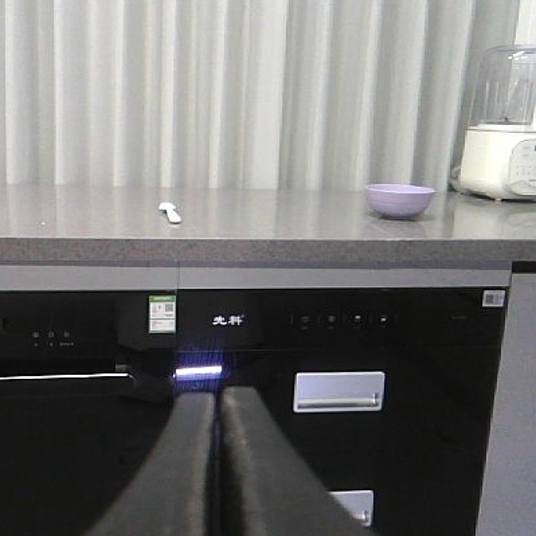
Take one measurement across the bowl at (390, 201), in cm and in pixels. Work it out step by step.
Real size ≈ 11.0 cm
Edges: (368, 201), (429, 201)
Size in the image = 429 − 368 = 61 px
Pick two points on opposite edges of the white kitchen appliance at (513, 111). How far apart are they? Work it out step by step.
Real size ≈ 35.9 cm
Edges: (509, 198), (517, 45)
Size in the image = √((517 − 509)² + (198 − 45)²) = 153 px
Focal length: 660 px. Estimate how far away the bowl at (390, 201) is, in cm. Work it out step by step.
Depth = focal length × real size / size in the image = 660 × 11.0 / 61 = 119.0 cm
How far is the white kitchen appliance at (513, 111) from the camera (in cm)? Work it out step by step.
Depth = focal length × real size / size in the image = 660 × 35.9 / 153 = 154.9 cm
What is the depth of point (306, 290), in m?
1.114
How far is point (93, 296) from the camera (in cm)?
106.5
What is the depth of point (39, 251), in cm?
102.9
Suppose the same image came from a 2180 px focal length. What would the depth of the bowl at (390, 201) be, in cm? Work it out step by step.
Depth = focal length × real size / size in the image = 2180 × 11.0 / 61 = 393.1 cm
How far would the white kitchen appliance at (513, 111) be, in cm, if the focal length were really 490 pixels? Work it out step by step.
Depth = focal length × real size / size in the image = 490 × 35.9 / 153 = 115.0 cm
